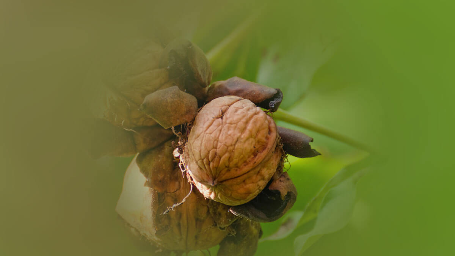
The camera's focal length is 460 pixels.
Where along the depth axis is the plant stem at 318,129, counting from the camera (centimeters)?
Roughly 18.6 centimeters.
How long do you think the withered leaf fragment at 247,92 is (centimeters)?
Roughly 2.6 centimeters.
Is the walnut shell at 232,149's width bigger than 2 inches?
Nope.
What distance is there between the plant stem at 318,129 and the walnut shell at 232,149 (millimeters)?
Roughly 52 millimeters.
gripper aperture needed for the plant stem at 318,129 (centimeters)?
Roughly 0.3 centimeters.
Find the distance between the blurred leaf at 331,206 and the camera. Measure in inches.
Roughly 6.8 inches.
